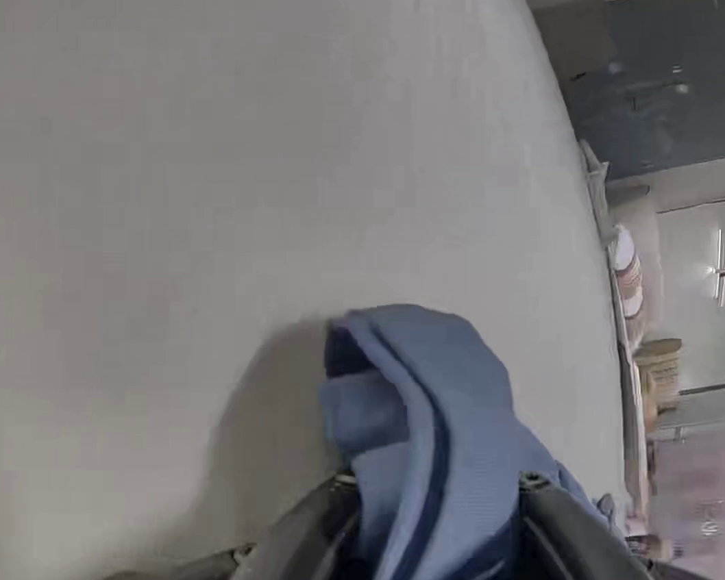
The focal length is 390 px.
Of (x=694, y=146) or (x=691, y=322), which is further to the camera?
(x=691, y=322)

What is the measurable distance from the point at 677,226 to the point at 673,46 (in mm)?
1669

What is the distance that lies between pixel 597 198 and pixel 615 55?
1.037 metres

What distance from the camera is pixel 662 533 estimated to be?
4.316 m

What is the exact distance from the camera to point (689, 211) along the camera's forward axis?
2506 millimetres

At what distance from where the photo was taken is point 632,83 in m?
2.043

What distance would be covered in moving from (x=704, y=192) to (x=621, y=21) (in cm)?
166.1

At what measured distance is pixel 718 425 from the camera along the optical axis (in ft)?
14.272

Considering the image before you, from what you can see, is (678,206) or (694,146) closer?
(694,146)

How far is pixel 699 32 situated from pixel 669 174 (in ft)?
4.064

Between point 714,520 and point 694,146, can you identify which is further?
point 714,520

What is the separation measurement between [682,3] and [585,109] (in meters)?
1.127

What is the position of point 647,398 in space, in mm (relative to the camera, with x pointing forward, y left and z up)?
(3970, -3616, -1446)

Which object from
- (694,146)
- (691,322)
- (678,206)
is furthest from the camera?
(691,322)

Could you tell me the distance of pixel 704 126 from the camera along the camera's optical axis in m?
1.971

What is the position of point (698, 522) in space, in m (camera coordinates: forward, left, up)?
(3.791, -5.078, -3.845)

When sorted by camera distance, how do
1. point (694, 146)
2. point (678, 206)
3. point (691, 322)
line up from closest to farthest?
point (694, 146)
point (678, 206)
point (691, 322)

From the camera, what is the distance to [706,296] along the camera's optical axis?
9.865 feet

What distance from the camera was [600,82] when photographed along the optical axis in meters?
2.159

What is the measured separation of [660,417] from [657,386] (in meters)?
1.338

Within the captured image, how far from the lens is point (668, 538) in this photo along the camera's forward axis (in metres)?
4.162

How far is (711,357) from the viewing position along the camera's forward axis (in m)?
3.572

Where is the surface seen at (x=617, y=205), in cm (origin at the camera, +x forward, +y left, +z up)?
(260.9, -201.4, 71.0)
